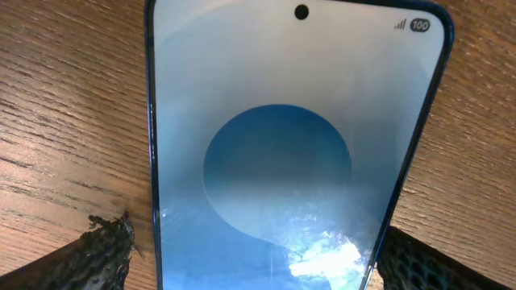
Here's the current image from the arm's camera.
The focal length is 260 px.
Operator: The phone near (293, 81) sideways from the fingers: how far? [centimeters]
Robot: right 1.0
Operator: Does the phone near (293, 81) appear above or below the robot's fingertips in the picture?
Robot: above
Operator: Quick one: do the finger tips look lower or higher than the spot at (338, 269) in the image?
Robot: higher
